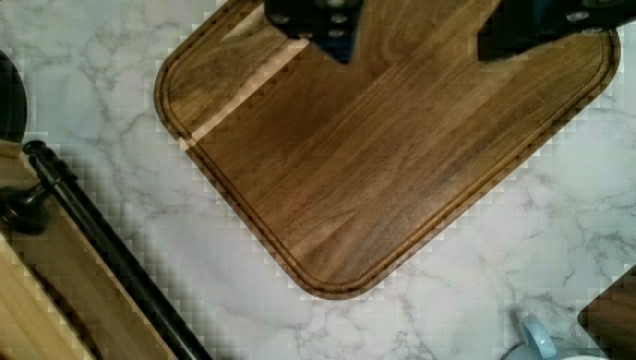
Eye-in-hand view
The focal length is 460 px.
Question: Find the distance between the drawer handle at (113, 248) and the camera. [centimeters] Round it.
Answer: ~39 cm

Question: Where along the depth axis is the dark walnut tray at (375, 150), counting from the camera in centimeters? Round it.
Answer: ~45 cm

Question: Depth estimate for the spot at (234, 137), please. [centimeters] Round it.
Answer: ~46 cm

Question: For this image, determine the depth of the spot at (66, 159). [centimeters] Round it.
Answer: ~49 cm

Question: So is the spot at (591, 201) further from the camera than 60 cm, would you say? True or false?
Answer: false

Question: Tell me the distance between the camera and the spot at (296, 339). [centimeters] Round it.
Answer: ~45 cm

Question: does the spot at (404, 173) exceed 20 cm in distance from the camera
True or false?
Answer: true

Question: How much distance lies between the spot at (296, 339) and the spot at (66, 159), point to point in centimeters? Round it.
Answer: ~31 cm

